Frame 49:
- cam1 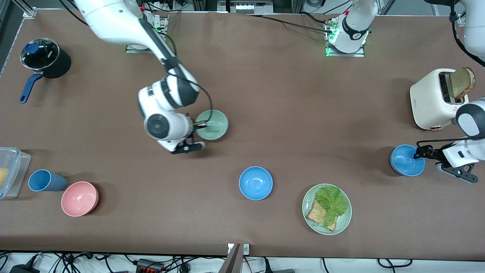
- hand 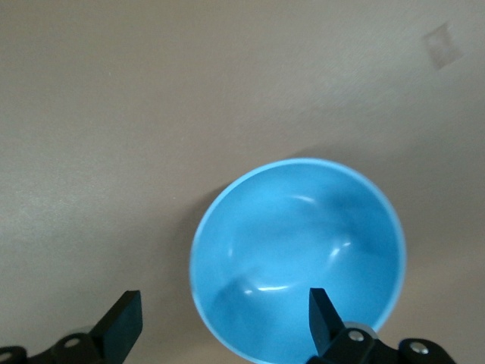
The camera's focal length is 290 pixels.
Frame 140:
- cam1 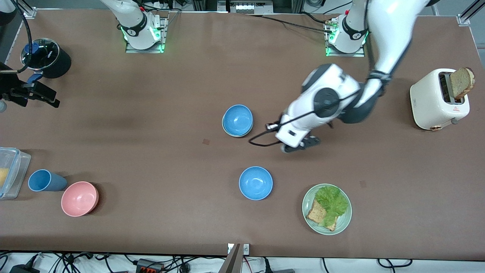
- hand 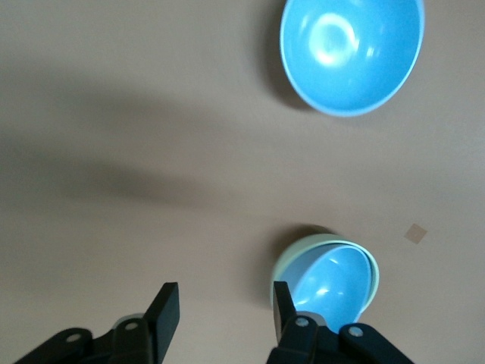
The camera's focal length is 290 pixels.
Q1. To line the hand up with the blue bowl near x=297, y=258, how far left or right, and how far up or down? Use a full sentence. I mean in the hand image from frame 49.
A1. Lining up the fingers on the blue bowl near x=297, y=258 means moving them 5.1 centimetres to the right and 0.0 centimetres up.

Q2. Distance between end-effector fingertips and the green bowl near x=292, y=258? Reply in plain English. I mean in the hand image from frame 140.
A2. Distance from the fingertips to the green bowl near x=292, y=258: 18.3 centimetres.

